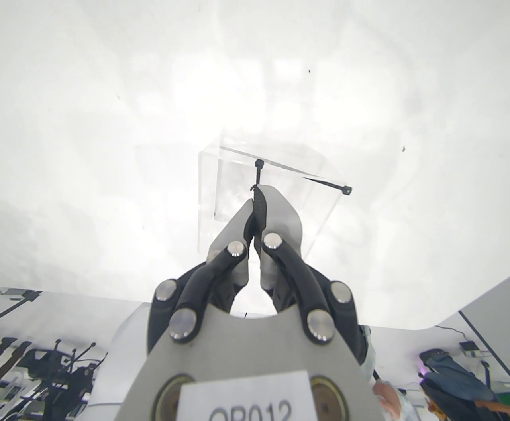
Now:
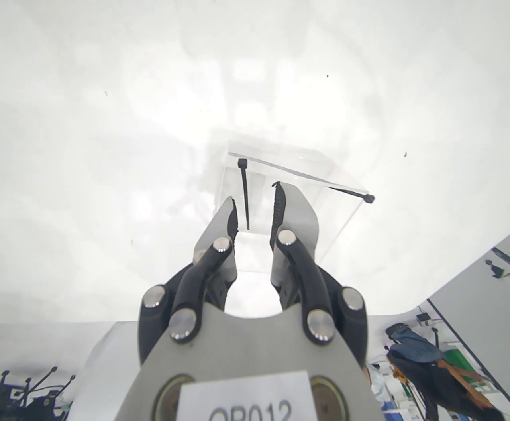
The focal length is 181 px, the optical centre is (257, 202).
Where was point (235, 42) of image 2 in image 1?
[219, 46]
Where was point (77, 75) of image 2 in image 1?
[96, 83]
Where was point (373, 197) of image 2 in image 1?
[350, 188]
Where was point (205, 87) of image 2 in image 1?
[196, 89]
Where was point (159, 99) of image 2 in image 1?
[159, 101]
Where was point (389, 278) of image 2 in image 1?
[402, 288]
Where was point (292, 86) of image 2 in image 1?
[275, 83]
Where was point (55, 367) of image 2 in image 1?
[94, 343]
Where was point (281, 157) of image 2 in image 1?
[270, 153]
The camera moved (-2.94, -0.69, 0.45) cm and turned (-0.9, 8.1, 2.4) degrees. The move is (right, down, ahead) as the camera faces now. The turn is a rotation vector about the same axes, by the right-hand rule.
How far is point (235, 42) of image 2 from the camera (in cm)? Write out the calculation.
In image 1: (219, 46)
Lens distortion: small
Without the rotation = (219, 46) rotated by (0.9, -8.1, -2.4) degrees = (183, 36)
Shift in x = 183 - 235 = -52 px
Pixels from centre = 183 - 257 = -74 px
Depth = (focal length * move right - pixels from centre * move ahead) / shift = (181 * (-2.94) - (-74) * 0.45) / (-52) = (-532.14 - (-33.3)) / (-52) = -498.84 / (-52) = 9.6 cm
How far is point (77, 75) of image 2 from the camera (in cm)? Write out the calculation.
In image 1: (96, 83)
Lens distortion: too large to triangulate
Depth ~ 9.8 cm
